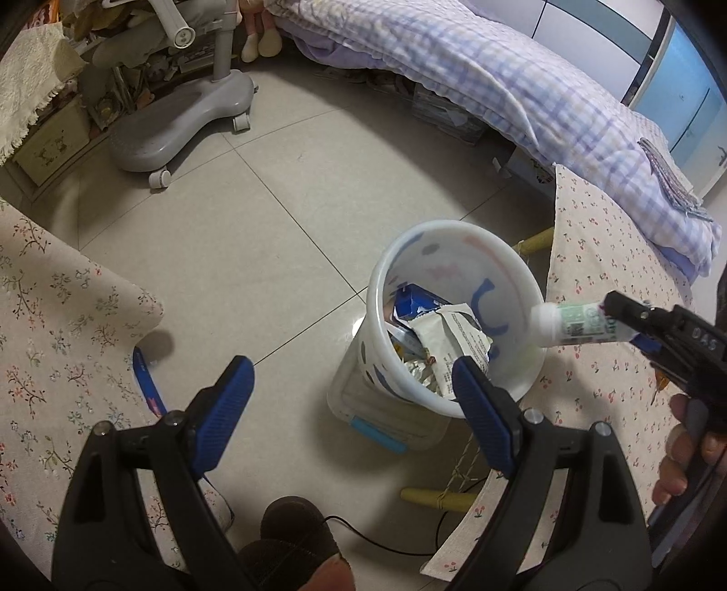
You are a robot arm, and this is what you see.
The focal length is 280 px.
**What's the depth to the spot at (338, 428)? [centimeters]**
About 44.9 centimeters

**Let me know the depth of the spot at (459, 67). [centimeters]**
About 47.8 centimeters

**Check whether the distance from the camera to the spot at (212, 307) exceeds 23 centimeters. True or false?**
True

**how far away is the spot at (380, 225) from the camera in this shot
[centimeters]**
About 64.1 centimeters

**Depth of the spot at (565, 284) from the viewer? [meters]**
About 0.249 meters

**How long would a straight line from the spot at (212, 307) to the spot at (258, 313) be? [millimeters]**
About 101 millimeters

